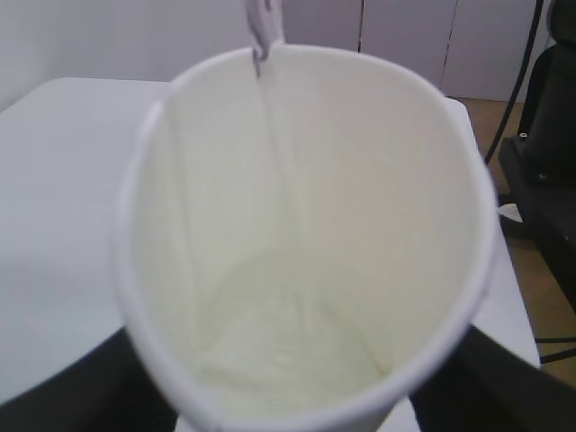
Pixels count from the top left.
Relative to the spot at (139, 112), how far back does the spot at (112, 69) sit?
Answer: Approx. 18.8 centimetres
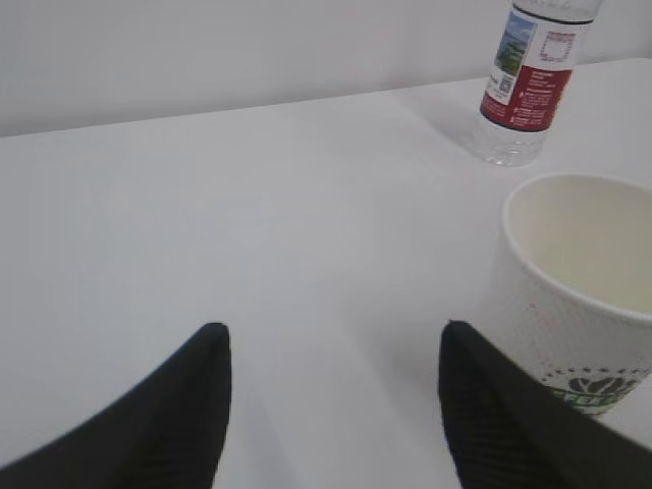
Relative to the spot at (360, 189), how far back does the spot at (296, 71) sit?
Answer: Approx. 12.0 centimetres
